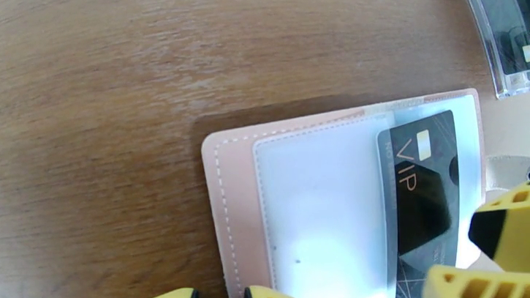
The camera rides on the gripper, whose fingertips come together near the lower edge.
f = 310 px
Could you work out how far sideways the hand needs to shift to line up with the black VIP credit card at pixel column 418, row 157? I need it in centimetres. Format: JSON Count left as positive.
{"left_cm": -7.6}
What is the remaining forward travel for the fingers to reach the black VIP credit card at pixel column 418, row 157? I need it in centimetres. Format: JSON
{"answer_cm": 3.4}
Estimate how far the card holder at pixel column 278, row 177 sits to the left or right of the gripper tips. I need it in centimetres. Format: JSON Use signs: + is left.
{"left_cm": -1.4}
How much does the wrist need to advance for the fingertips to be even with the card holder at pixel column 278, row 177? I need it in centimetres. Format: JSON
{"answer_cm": 1.9}
